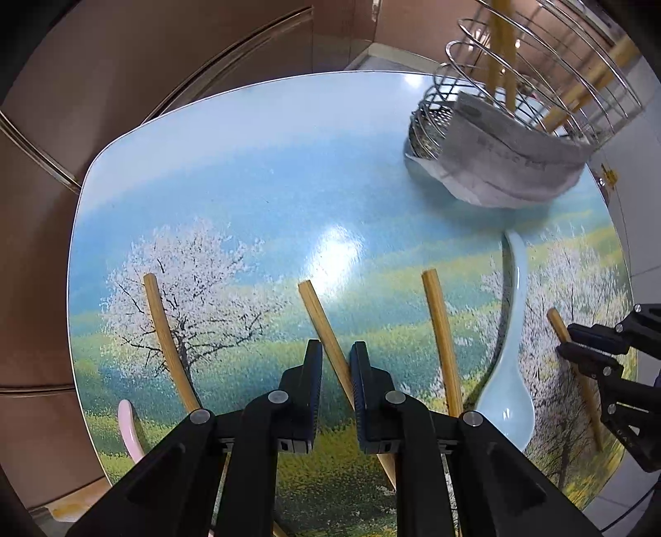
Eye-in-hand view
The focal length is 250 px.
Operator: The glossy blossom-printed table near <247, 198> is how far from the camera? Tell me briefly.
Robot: 14 centimeters or so.
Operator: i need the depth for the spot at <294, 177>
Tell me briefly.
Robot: It's roughly 15 centimeters from the lens.
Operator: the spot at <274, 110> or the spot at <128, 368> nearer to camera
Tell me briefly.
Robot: The spot at <128, 368>, it seems.
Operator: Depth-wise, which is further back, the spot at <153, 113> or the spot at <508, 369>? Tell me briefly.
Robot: I'd go with the spot at <153, 113>.
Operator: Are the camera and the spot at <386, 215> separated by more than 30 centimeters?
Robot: no
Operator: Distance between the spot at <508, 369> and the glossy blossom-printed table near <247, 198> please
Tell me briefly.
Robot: 19 centimeters
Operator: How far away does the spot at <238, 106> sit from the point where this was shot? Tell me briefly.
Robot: 16 centimeters, roughly.
